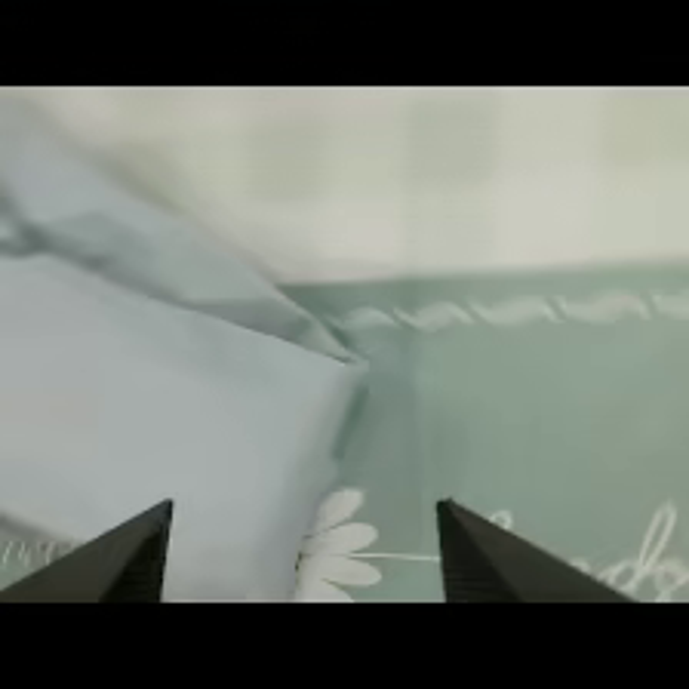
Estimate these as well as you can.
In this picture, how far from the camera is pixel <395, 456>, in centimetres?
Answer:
34.2 cm
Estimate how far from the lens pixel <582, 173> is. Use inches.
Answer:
11.7 in
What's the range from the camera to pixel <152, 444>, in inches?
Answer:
15.4 in
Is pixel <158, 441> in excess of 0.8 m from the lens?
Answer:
no
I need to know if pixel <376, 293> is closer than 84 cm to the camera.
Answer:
yes
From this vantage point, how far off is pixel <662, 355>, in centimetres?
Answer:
29.1 cm
